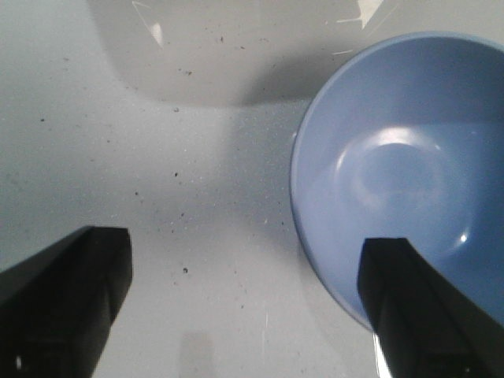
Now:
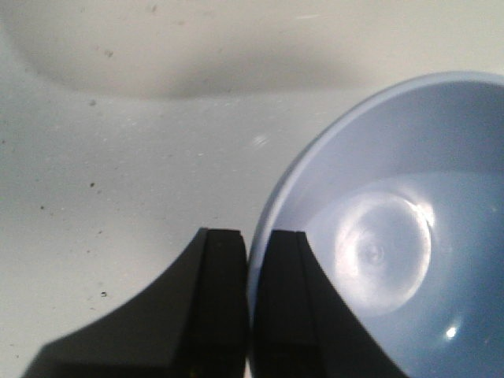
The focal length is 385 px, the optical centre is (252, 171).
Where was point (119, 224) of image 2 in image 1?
[196, 207]
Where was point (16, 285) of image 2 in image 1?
hidden
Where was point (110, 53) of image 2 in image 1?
[190, 73]
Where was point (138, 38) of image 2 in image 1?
[210, 60]
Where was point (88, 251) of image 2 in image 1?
[172, 231]
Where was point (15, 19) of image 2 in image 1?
[120, 51]
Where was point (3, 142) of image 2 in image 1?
[109, 143]
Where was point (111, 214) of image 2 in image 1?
[190, 200]
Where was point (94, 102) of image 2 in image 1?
[177, 111]
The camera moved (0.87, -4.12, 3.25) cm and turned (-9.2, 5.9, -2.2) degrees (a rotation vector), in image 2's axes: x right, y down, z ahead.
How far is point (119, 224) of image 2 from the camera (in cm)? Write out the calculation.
Match in image 1: (196, 207)
Lens distortion: small
Without the rotation = (196, 207) rotated by (9.2, -5.9, 2.2) degrees = (155, 142)
Shift in y = 142 - 224 = -82 px
Pixels from centre = 142 - 171 = -29 px
Depth = (focal length * move down - pixels from centre * move ahead) / shift = (385 * (-4.12) - (-29) * 3.25) / (-82) = (-1586.2 - (-94.25)) / (-82) = -1491.95 / (-82) = 18.2 cm
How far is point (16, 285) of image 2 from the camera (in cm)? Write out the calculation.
Match in image 1: hidden, so can't triangulate
Depth ~ 18.0 cm
